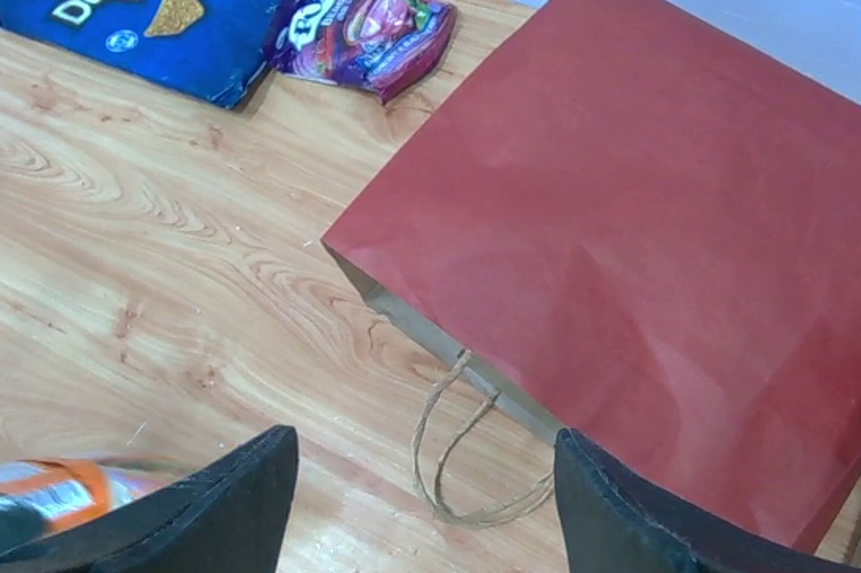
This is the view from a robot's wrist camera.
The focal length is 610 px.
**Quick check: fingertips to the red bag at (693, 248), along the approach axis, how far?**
Looks like 17.6cm.

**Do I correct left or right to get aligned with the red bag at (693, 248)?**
right

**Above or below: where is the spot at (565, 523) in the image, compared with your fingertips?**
In the image, the spot at (565, 523) is below the fingertips.

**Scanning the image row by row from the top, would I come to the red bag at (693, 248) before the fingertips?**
Yes.

